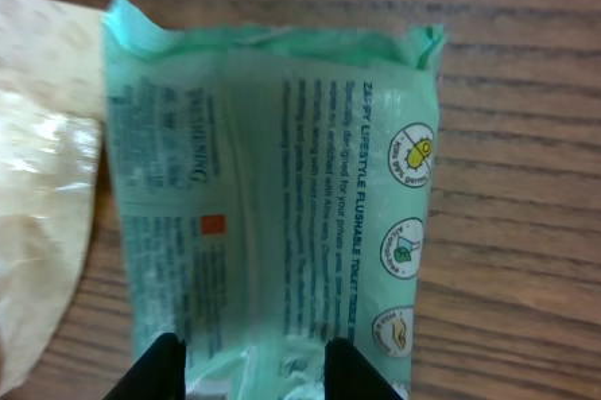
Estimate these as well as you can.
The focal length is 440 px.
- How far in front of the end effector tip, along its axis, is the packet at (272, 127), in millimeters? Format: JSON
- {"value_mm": 14}
